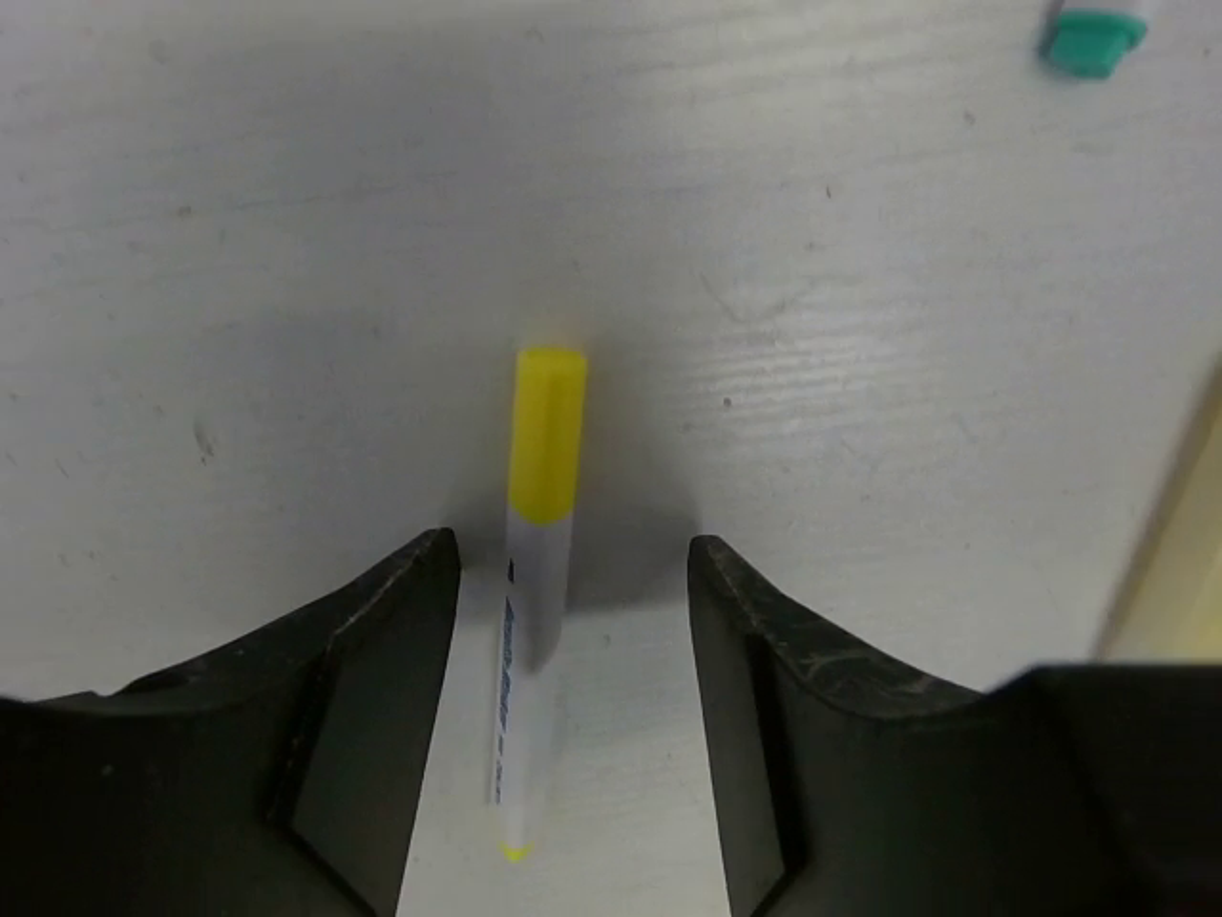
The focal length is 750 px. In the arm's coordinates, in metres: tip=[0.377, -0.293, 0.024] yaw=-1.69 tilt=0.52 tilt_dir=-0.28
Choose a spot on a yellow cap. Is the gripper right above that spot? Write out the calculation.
Yellow cap: at (548, 436)
Where the gripper would land: (569, 546)
Error right in the picture: about -0.003 m
Error up in the picture: about 0.026 m
Picture right, in the arm's axes = (cos(yaw), sin(yaw)) = (cos(-1.69), sin(-1.69)) = (-0.119, -0.993)
Picture up, in the arm's axes = (-sin(yaw), cos(yaw)) = (0.993, -0.119)
Move = error right * picture right + error up * picture up = -0.003 * (-0.119, -0.993) + 0.026 * (0.993, -0.119) = (0.026, 0.000) m
Goal = tip + move = (0.377, -0.293) + (0.026, 0.000) = (0.403, -0.293) m
Distance to move = sqrt(0.026^2 + 0.000^2) = 0.026 m
Lined up (within 0.02 m)? 0.026 >= 0.02, so no
